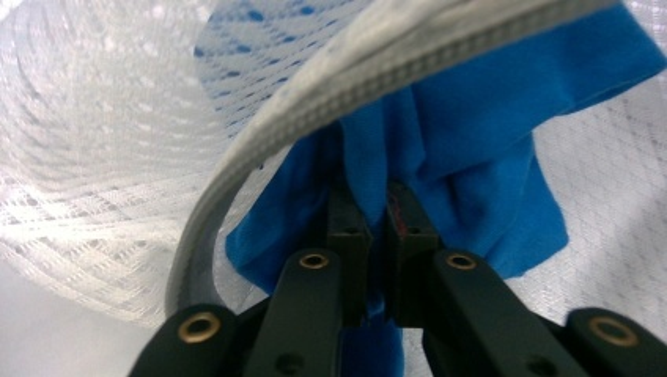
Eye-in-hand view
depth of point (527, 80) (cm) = 10
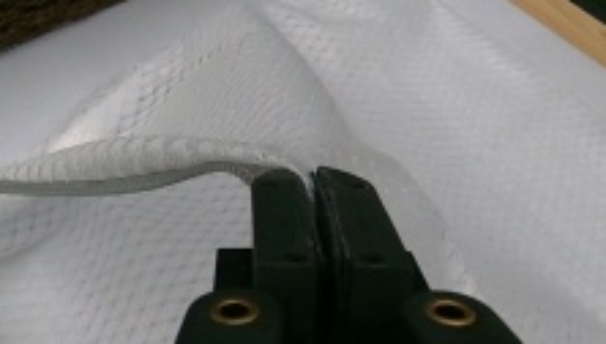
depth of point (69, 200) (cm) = 23
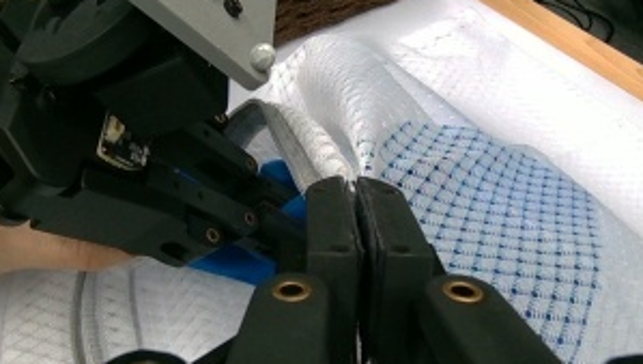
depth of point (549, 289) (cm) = 19
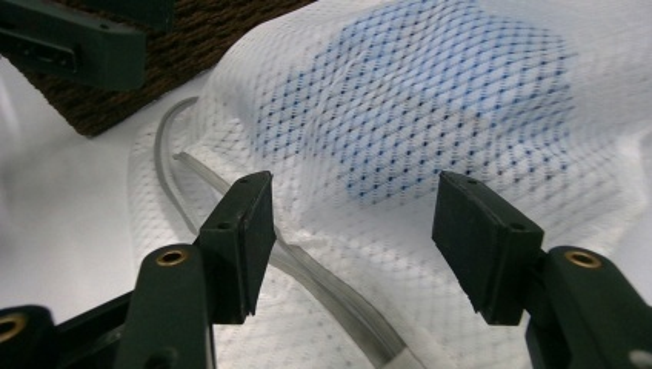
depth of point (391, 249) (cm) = 16
